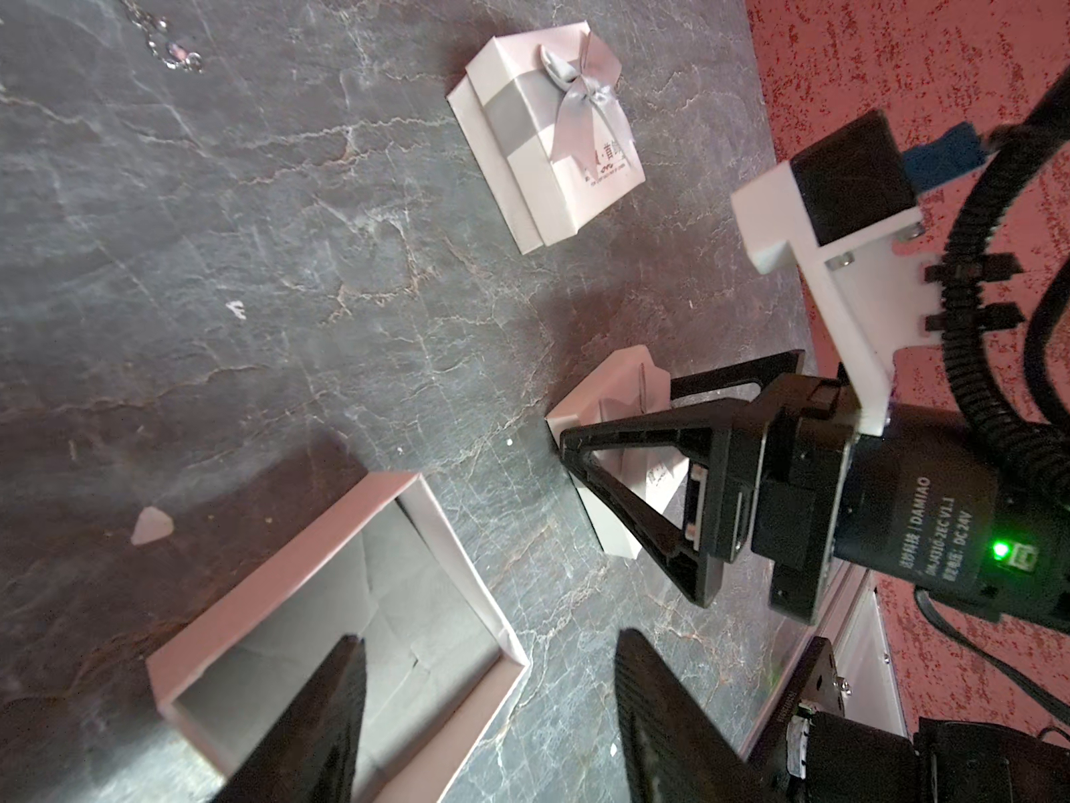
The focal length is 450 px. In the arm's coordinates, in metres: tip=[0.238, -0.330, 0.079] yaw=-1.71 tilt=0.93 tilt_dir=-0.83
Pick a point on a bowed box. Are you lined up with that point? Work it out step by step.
Bowed box: at (506, 98)
Where the gripper would land if lowered straight down: (370, 606)
Offset right in the image ≈ 0.040 m
Offset up in the image ≈ 0.177 m
Image right, in the arm's axes = (cos(yaw), sin(yaw)) = (cos(-1.71), sin(-1.71)) = (-0.139, -0.990)
Image up, in the arm's axes = (-sin(yaw), cos(yaw)) = (0.990, -0.139)
Move = offset right · image right + offset up · image up = 0.040 · (-0.139, -0.990) + 0.177 · (0.990, -0.139) = (0.170, -0.064) m
Target = tip + move = (0.238, -0.330) + (0.170, -0.064) = (0.408, -0.394) m
Distance to move = √(0.170² + (-0.064)²) = 0.182 m
Lined up (within 0.02 m)? 0.182 ≥ 0.02, so no
